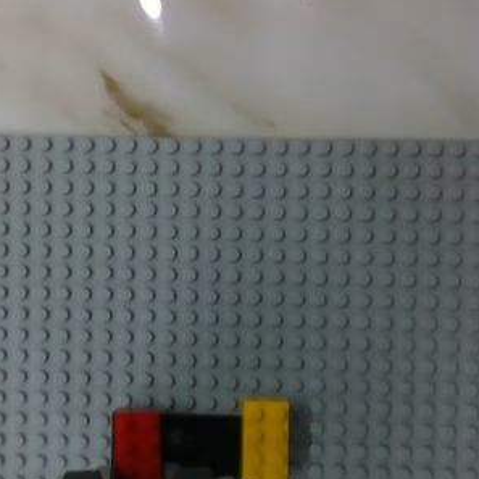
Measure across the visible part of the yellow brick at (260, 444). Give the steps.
Physical size ~ 1.6 cm
Edges: (242, 444), (287, 445)
Apparent size = sqrt((287 - 242)**2 + (445 - 444)**2) = 45 px
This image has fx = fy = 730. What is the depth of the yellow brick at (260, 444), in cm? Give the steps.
Depth = focal length * physical size / apparent size = 730 * 1.6 / 45 = 26.0 cm
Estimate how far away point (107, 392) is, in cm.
27.4
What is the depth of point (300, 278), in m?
0.27
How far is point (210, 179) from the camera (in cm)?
27.1
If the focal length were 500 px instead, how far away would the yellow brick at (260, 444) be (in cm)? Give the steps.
Depth = focal length * physical size / apparent size = 500 * 1.6 / 45 = 17.8 cm
